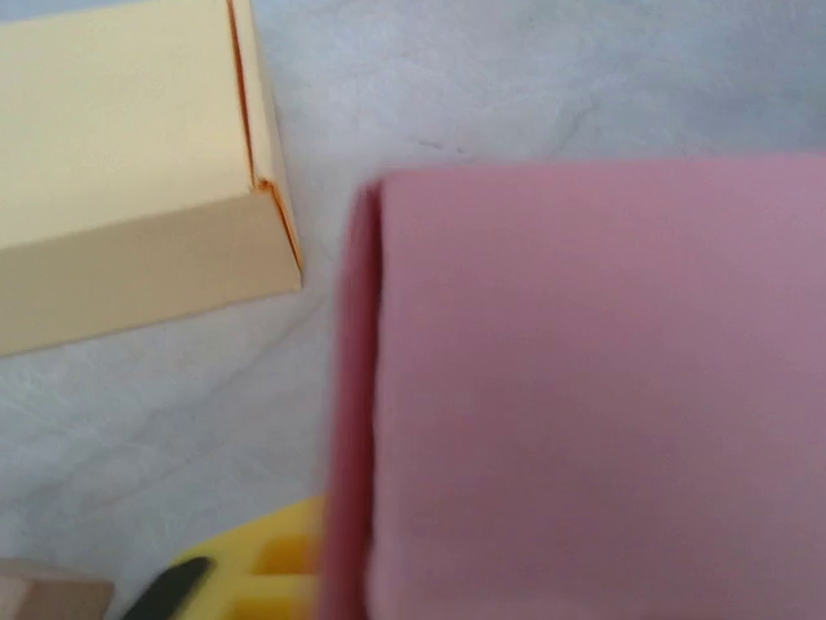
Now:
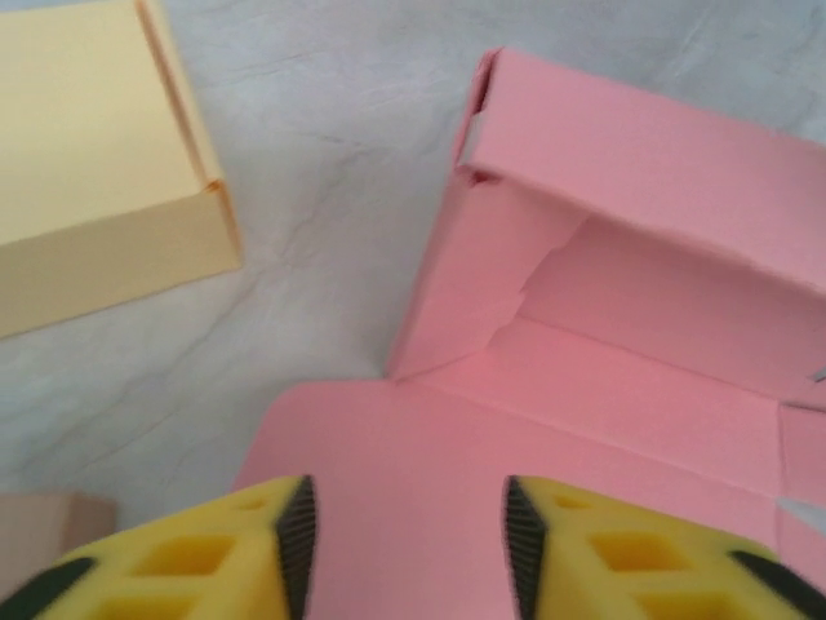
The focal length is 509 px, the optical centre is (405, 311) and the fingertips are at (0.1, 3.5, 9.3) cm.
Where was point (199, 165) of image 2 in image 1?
[251, 163]
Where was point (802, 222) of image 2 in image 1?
out of view
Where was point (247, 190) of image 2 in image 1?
[324, 200]
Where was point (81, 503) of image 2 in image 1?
[45, 585]
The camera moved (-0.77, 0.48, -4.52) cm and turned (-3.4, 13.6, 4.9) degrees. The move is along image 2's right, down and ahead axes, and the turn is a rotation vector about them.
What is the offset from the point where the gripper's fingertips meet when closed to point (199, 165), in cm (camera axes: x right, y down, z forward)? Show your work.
Same point in image 1: (251, 163)
Lens distortion: small
With the camera's turn undone = (251, 163) rotated by (3.4, -13.6, -4.9) degrees = (85, 132)
Parallax in x = 85 - 199 = -114 px
Pixels from centre = 85 - 405 = -320 px
Depth = (focal length · move right - pixels from centre · move ahead) / parallax = (509 · (-0.77) - (-320) · (-4.52)) / (-114) = (-391.93 - 1446.4) / (-114) = -1838.33 / (-114) = 16.1 cm
Right of the camera = (x - centre x) · depth / focal length = (199 - 405) · 16.1 / 509 = -6.5 cm
Down from the camera = (y - centre y) · depth / focal length = (165 - 311) · 16.1 / 509 = -4.6 cm
Offset = (right, down, depth) - fingertips = (-6.5, -4.6, 16.1) - (0.1, 3.5, 9.3) = (-6.6, -8.1, 6.8) cm
Between the fingers? no
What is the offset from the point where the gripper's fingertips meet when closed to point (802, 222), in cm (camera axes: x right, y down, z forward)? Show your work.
Same point in image 1: out of view, so can't triangulate
Depth ≈ 10.5 cm
Right of the camera = (x - centre x) · depth / focal length = (802 - 405) · 10.5 / 509 = 8.2 cm
Down from the camera = (y - centre y) · depth / focal length = (222 - 311) · 10.5 / 509 = -1.8 cm
Offset = (right, down, depth) - fingertips = (8.2, -1.8, 10.5) - (0.1, 3.5, 9.3) = (8.1, -5.3, 1.2) cm
Between the fingers? no
